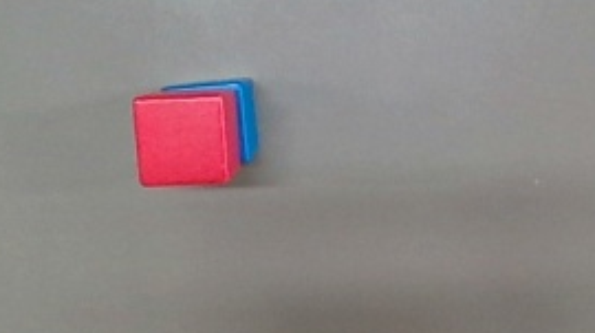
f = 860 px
distance camera to the red block at 186,131: 18.0 inches.
breadth of the red block at 186,131: 2.2 inches.
d(the blue block at 250,124, the red block at 186,131): 3.0 inches.
the blue block at 250,124 depth estimate: 20.8 inches.
